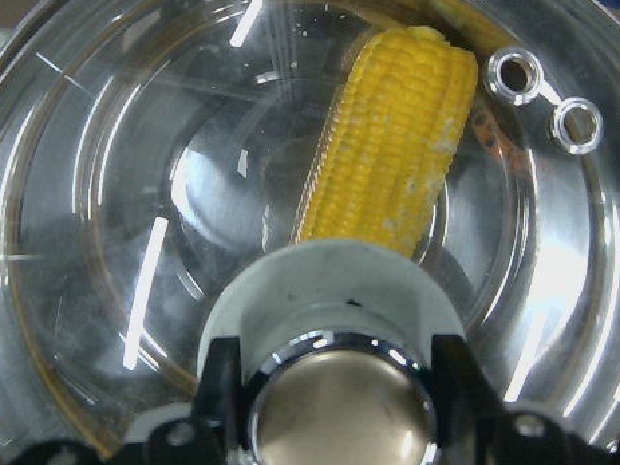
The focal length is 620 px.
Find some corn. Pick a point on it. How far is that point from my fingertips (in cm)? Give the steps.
Where the fingertips would meet: at (335, 370), depth ≈ 16.0 cm
Corn: at (386, 149), depth ≈ 23.5 cm
Ahead = object depth - fingertip depth = 23.5 - 16.0 = 7.5 cm
Right of the fingertips ≈ 2.5 cm
Down from the fingertips ≈ -5.6 cm
Distance = sqrt(ahead^2 + right^2 + down^2) = sqrt(7.5^2 + 2.5^2 + (-5.6)^2) = 9.7 cm
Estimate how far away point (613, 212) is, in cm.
21.5
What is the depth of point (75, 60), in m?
0.197
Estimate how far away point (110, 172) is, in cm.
24.5
